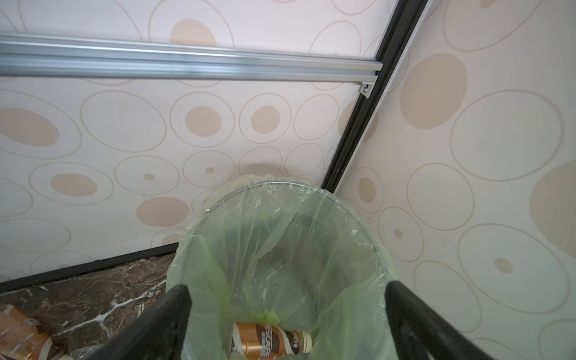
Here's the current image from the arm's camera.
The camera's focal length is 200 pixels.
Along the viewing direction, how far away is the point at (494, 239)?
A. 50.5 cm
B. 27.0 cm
B.

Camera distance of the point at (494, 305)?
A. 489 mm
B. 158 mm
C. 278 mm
C.

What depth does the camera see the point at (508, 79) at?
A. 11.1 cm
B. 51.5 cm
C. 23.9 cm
C.

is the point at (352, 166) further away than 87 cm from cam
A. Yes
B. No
B.

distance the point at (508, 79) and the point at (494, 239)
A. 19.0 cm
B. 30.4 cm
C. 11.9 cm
A.

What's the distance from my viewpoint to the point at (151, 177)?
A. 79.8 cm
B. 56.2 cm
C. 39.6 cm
C.

